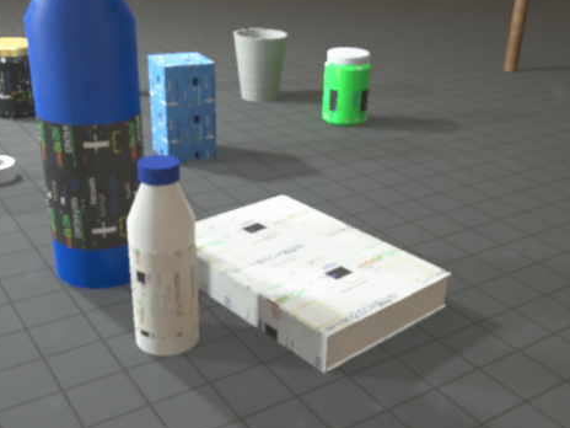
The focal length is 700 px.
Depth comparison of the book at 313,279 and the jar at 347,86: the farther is the jar.
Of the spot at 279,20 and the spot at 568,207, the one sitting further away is the spot at 279,20.
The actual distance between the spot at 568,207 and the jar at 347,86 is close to 398 mm.
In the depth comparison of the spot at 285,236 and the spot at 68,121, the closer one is the spot at 68,121.
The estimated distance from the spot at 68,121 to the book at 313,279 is 243 mm.
